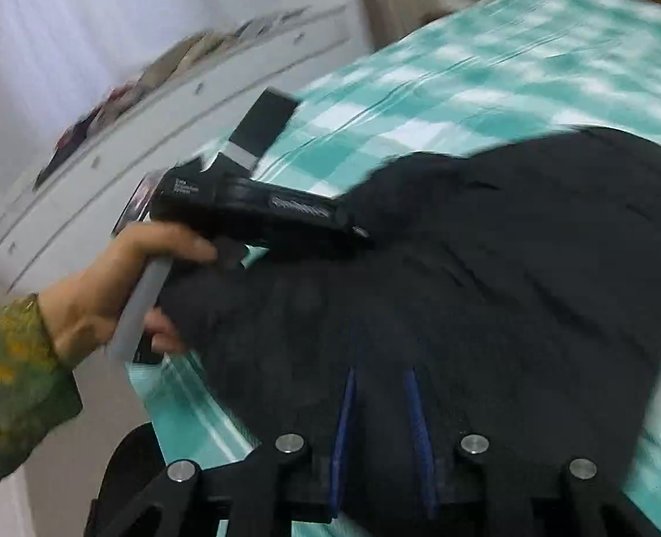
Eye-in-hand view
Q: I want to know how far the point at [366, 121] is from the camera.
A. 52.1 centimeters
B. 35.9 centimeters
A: A. 52.1 centimeters
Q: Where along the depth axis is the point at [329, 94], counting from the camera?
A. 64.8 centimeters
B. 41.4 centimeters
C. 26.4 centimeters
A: A. 64.8 centimeters
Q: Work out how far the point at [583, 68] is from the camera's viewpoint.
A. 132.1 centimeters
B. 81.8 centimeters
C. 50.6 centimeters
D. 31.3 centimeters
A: C. 50.6 centimeters
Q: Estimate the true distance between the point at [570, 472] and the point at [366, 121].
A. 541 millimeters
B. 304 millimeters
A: A. 541 millimeters
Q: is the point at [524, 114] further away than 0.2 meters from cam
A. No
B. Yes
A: B. Yes
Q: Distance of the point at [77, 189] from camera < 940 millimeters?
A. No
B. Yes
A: A. No
